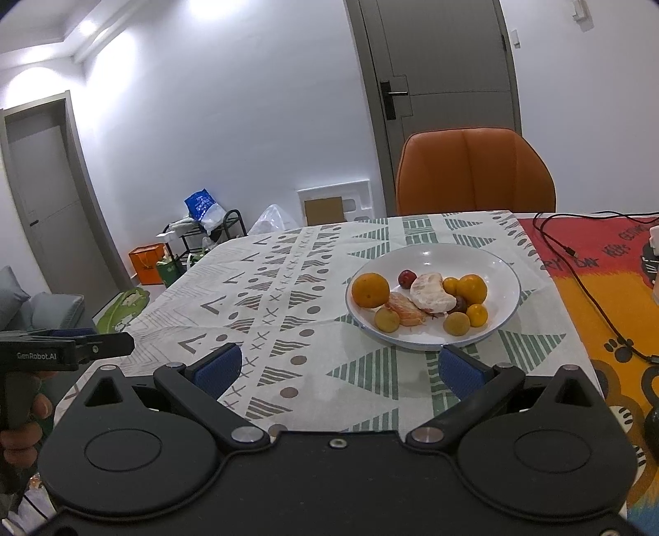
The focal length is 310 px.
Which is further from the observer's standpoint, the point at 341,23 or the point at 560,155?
the point at 341,23

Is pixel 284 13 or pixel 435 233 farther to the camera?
pixel 284 13

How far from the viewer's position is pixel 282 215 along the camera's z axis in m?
1.854

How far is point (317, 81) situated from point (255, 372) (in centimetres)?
172.8

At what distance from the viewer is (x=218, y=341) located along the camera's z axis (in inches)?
15.35

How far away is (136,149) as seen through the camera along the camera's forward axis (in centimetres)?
192.1

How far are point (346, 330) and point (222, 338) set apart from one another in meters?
0.174

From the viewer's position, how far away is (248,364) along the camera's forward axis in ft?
1.116

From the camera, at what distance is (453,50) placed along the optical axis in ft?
4.250

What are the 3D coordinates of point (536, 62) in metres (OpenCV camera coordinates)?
(0.939, -0.995, 0.968)

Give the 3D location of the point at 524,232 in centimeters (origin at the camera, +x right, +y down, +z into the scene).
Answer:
(31.2, -6.7, 44.5)

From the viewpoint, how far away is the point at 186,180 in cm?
200.5

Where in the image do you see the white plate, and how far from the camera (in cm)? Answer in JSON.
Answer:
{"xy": [501, 268], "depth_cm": 34.5}

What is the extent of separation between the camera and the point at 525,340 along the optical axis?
0.913 feet

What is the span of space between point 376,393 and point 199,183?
216.2cm

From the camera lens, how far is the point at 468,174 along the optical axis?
79.8 centimetres

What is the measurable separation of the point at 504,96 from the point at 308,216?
1431 millimetres

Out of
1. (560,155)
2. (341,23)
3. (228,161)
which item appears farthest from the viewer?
(228,161)
